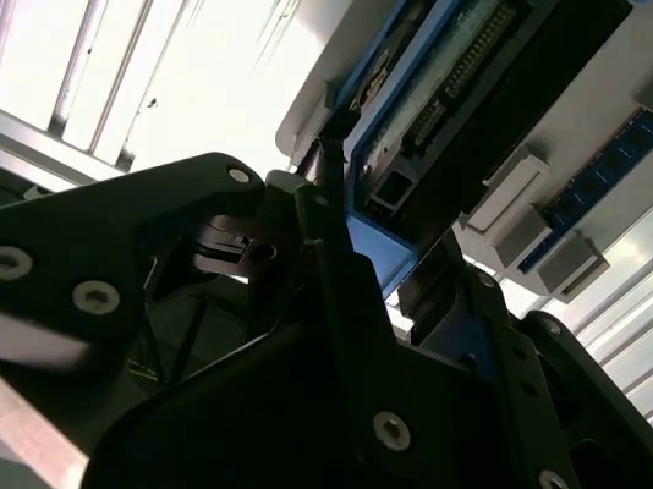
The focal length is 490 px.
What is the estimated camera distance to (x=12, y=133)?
0.899 feet

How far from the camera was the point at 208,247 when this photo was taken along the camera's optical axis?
10.6 cm

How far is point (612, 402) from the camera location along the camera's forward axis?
0.317 feet

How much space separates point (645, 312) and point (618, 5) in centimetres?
31.0

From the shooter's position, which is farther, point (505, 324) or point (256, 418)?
point (505, 324)

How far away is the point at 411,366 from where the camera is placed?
0.09 meters

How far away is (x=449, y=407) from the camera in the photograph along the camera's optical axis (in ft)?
0.27

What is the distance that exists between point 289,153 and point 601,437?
209 mm

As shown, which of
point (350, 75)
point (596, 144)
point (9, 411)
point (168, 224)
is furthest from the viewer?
point (596, 144)

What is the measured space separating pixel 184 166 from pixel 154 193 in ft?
0.04

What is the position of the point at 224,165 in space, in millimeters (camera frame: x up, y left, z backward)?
(17, 22, -107)

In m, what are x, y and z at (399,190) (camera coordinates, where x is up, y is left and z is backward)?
(0.013, -0.017, -0.112)

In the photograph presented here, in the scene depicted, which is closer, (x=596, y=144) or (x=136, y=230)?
(x=136, y=230)

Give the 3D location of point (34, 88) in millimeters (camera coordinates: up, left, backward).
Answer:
(84, 157, -260)

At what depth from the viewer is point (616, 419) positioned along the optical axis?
0.307 ft

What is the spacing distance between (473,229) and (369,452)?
0.774 feet

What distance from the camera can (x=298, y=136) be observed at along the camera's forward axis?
25.7 cm

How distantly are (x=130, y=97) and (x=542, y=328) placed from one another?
0.24 meters

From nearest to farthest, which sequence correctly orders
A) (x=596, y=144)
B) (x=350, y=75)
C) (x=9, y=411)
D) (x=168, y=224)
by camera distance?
(x=9, y=411) < (x=168, y=224) < (x=350, y=75) < (x=596, y=144)

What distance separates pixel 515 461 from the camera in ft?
0.23

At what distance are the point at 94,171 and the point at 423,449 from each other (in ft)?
0.91

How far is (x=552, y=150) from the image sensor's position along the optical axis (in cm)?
26.0

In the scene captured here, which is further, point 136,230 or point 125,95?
point 125,95
